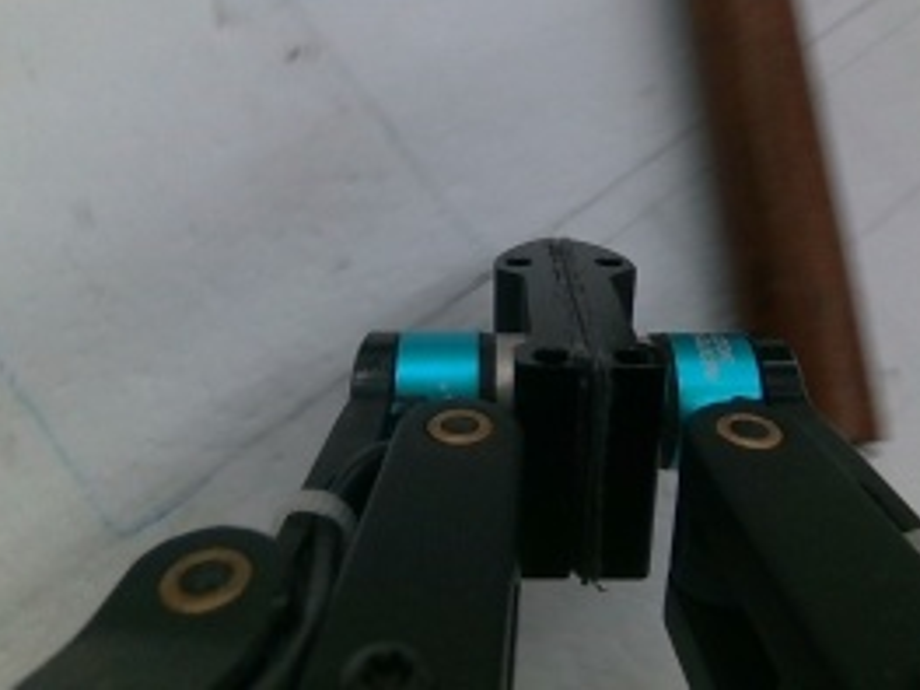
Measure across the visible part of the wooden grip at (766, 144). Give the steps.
Physical span ≈ 1.6 cm
Opposite edges: (716, 155), (815, 135)
Apparent span = √((815 − 716)² + (155 − 135)²) = 101 px
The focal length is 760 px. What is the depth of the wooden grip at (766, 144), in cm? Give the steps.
Depth = focal length × physical span / apparent span = 760 × 1.6 / 101 = 12.0 cm
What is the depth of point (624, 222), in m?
0.119
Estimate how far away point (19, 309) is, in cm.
10.5
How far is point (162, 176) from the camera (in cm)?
11.3
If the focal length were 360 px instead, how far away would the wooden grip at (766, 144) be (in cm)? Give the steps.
Depth = focal length × physical span / apparent span = 360 × 1.6 / 101 = 5.7 cm
